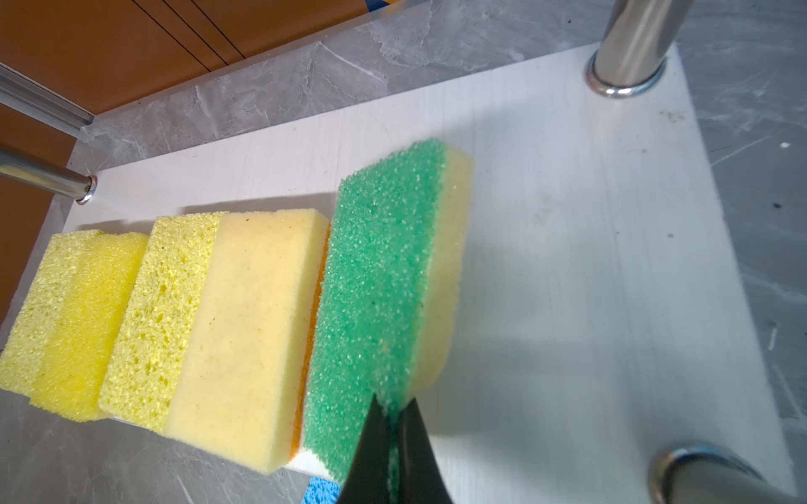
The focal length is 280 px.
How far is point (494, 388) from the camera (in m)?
0.115
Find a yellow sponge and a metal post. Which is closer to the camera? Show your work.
Yellow sponge: at (138, 385), depth ≈ 17.0 cm
Metal post: at (626, 67), depth ≈ 12.2 cm
Compare the depths: 12.2 < 17.0
Answer: metal post
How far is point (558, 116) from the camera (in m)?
0.137
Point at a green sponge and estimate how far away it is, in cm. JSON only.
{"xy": [385, 316], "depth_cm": 9.0}
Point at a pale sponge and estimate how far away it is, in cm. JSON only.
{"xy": [233, 403], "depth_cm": 13.5}
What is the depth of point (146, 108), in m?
0.442
